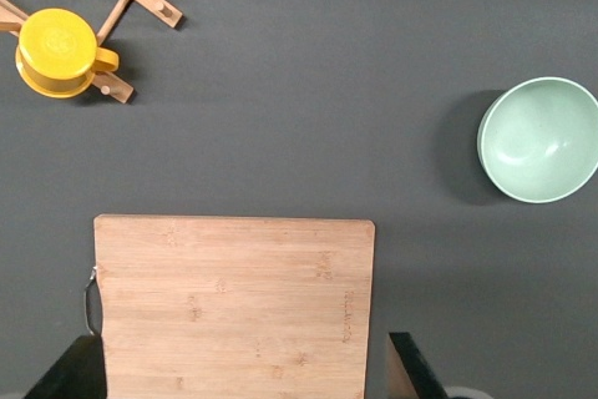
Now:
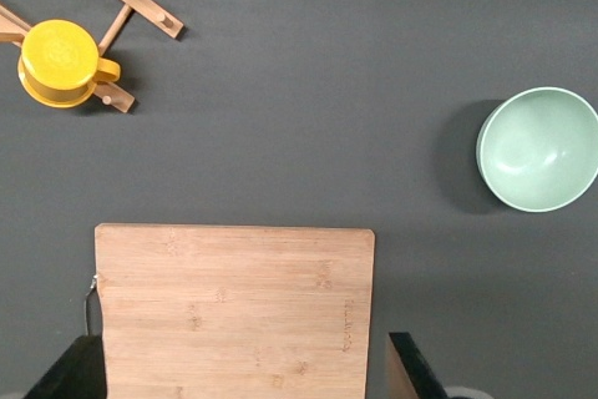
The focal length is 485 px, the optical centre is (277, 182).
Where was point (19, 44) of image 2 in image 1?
[16, 33]
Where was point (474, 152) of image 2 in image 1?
[475, 143]
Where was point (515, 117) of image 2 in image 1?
[516, 107]
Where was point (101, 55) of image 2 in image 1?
[99, 44]
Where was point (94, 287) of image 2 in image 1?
[93, 278]
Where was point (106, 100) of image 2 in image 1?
[105, 90]
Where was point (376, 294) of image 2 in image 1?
[376, 285]
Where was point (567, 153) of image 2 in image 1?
[569, 144]
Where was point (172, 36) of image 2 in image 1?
[171, 26]
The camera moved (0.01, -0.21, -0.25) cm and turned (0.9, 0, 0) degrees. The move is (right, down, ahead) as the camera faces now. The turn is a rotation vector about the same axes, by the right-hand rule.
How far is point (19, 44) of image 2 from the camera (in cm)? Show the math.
Same point in image 1: (16, 33)
Lens distortion: small
With the camera's turn undone = (16, 33) rotated by (-0.9, 0, 0) degrees = (17, 41)
Disparity in y = 41 - 44 = -3 px, too small to triangulate
Depth ≈ 49.0 cm
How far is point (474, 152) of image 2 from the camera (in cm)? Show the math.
Same point in image 1: (475, 143)
Lens distortion: small
With the camera's turn undone = (475, 143) rotated by (-0.9, 0, 0) degrees = (475, 151)
Disparity in x = 475 - 474 = 1 px, too small to triangulate
Depth ≈ 56.7 cm
